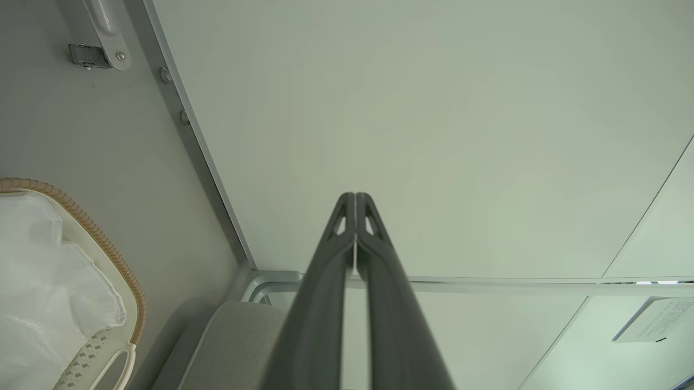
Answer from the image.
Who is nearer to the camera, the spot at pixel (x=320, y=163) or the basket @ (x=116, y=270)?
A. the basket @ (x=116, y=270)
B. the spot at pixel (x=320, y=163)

A.

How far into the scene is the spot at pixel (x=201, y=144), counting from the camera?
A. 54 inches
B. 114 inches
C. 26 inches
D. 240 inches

C.

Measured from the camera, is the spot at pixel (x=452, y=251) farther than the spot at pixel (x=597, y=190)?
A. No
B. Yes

B.

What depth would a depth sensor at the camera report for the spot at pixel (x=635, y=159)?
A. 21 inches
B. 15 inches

A.

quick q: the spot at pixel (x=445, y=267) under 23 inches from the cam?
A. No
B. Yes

A.

